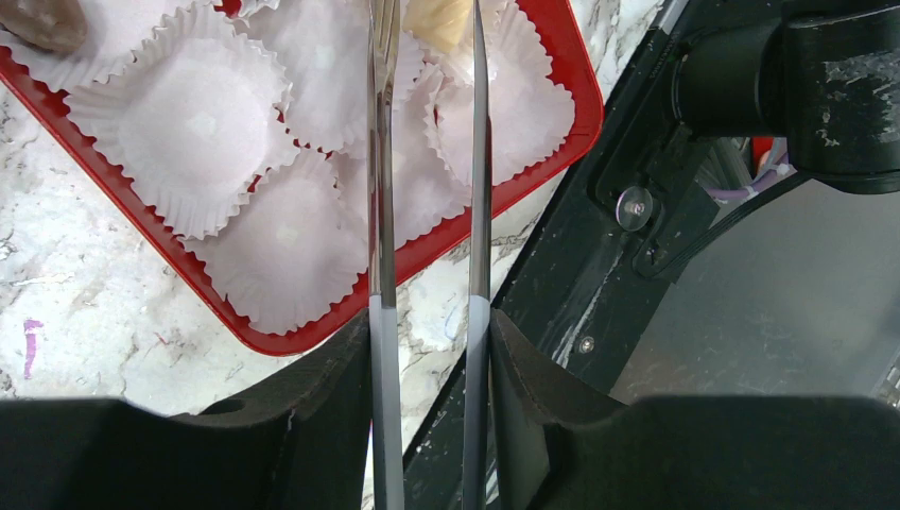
How far do I need to slide sideways to line up with the red box at 570,74? Tell me briefly. Answer: Close to 0.062 metres to the right.
How far from the camera would you say the red box at 570,74 is? Answer in a sentence. Answer: I'd estimate 0.214 metres.
